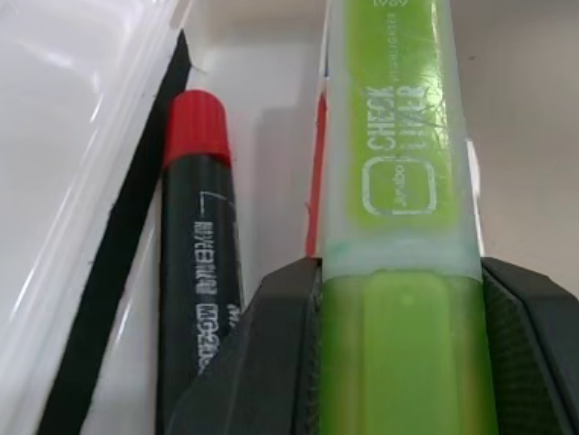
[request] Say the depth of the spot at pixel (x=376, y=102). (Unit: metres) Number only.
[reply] 0.110
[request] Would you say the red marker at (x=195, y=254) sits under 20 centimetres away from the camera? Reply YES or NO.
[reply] YES.
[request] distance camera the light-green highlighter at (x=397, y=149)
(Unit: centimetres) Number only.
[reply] 10.3
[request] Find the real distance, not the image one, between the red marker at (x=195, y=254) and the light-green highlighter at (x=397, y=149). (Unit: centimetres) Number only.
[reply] 5.9
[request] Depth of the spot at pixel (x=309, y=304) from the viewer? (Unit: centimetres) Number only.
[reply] 8.1
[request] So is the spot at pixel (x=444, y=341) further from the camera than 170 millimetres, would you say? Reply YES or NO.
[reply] NO.
